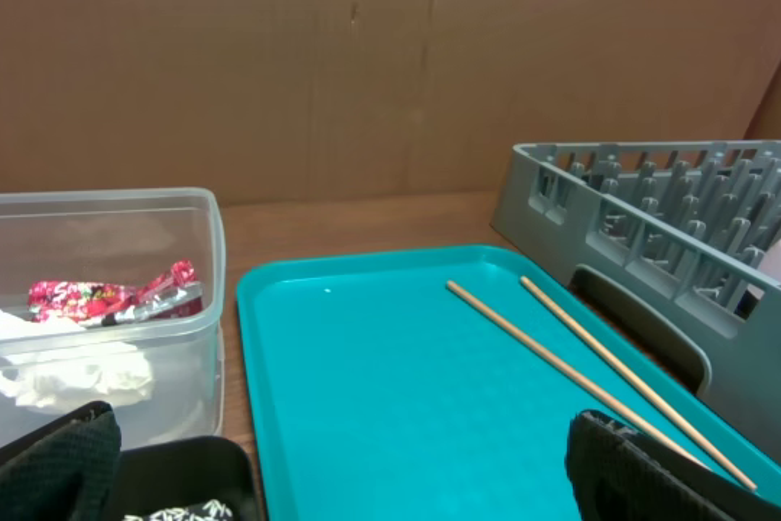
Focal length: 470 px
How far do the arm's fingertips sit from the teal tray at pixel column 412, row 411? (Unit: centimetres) 24.0 centimetres.
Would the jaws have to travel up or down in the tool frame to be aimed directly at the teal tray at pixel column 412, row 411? Down.
